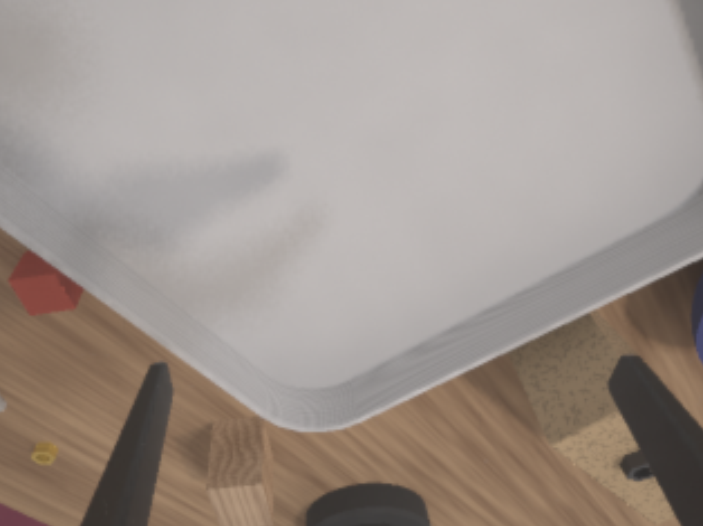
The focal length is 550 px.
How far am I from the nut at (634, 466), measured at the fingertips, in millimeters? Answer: 192 mm, roughly.
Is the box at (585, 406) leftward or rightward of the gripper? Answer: That's right.
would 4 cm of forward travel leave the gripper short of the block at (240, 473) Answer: Yes
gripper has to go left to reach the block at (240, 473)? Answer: Yes
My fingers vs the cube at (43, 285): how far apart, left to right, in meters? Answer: Probably 0.128 m left.
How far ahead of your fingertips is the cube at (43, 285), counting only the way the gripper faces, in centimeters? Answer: I'd say 10.8 cm.
